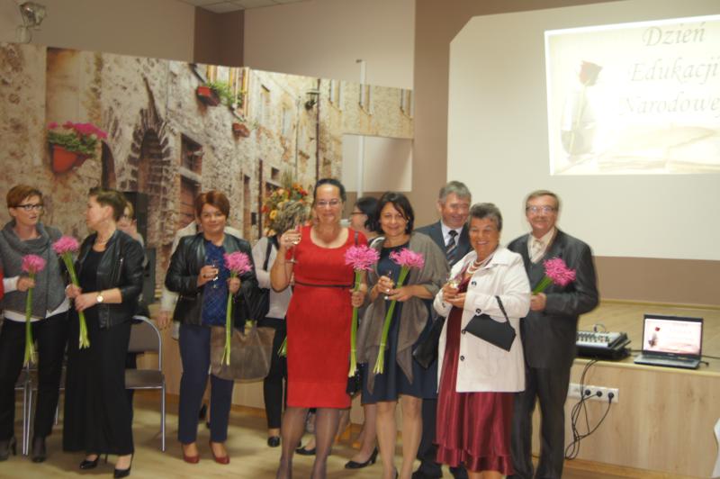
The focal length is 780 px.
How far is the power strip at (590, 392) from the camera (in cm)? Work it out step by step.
Edge pixels: (568, 390), (619, 396)
True span ≈ 32.3 cm
Apparent span = √((619 − 568)² + (396 − 390)²) = 51 px
Depth = focal length × true span / apparent span = 780 × 32.3 / 51 = 494.0 cm
